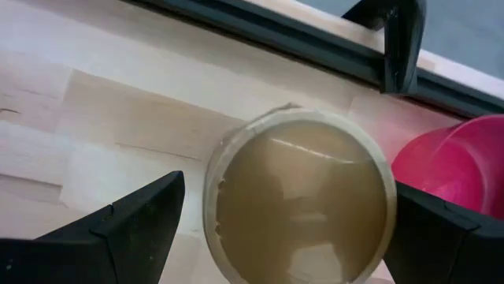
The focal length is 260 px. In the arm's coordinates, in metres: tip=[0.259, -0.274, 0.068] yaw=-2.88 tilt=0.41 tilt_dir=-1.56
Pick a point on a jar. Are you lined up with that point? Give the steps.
Jar: pixel (300, 193)
Going straight down, the gripper lands at: (275, 183)
Gap right in the picture ≈ 0.001 m
Gap up in the picture ≈ 0.002 m
Picture right, in the arm's axes = (cos(yaw), sin(yaw)) = (cos(-2.88), sin(-2.88)) = (-0.966, -0.259)
Picture up, in the arm's axes = (-sin(yaw), cos(yaw)) = (0.259, -0.966)
Move = gap right × picture right + gap up × picture up = 0.001 × (-0.966, -0.259) + 0.002 × (0.259, -0.966) = (0.000, -0.002) m
Goal = tip + move = (0.259, -0.274) + (0.000, -0.002) = (0.259, -0.276) m
Length of the move = √(0.000² + (-0.002)²) = 0.002 m
Lined up (within 0.02 m)? 0.002 < 0.02, so yes
